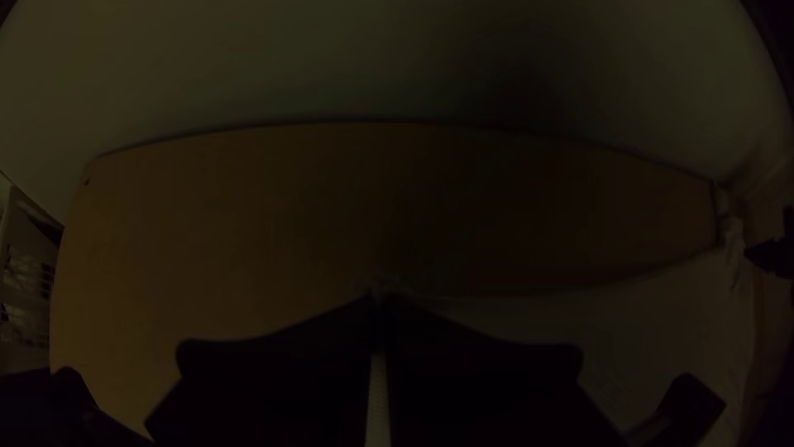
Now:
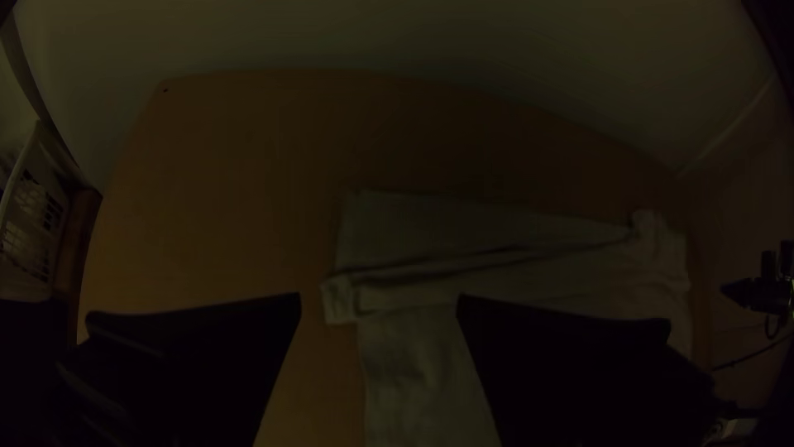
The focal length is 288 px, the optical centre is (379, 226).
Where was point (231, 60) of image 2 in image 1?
[156, 121]
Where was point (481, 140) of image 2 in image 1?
[601, 262]
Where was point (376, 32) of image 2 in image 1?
[401, 36]
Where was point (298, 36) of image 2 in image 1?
[243, 65]
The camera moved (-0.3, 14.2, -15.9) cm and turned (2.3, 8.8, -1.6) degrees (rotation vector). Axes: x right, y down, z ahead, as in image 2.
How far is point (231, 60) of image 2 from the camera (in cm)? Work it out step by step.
Match in image 1: (156, 121)
Lens distortion: too large to triangulate
Depth ≈ 30.3 cm
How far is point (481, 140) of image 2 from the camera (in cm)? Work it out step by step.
Match in image 1: (601, 262)
Lens distortion: too large to triangulate
Depth ≈ 32.9 cm
